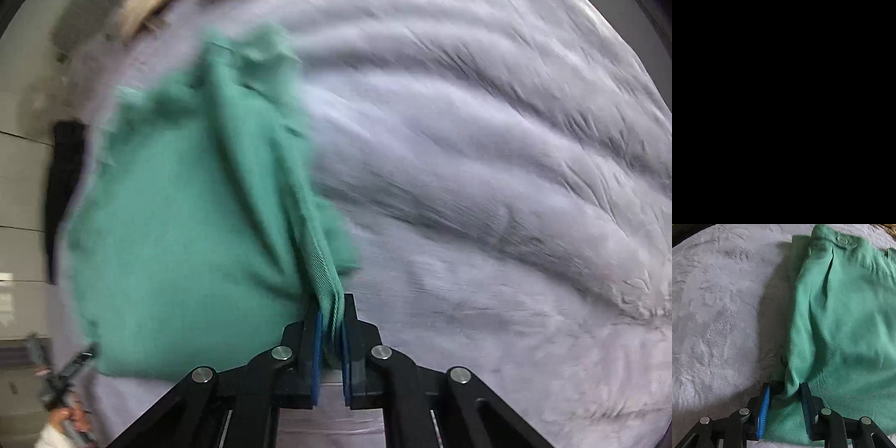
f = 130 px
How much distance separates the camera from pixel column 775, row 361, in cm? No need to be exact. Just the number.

13

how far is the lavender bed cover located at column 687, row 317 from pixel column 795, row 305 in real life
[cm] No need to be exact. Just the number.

13

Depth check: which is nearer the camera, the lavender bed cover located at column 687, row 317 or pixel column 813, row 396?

pixel column 813, row 396

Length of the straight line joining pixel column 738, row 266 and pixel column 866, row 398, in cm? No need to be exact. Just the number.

23

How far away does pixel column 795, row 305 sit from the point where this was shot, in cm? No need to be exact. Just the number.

12

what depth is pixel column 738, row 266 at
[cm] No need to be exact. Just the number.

16

